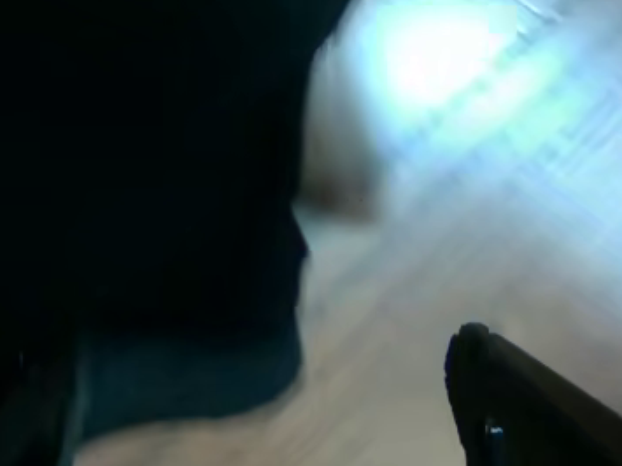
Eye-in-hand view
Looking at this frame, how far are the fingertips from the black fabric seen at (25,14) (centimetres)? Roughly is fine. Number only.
7
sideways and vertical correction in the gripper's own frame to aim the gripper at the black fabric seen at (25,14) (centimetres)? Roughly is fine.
3 to the left and 5 up
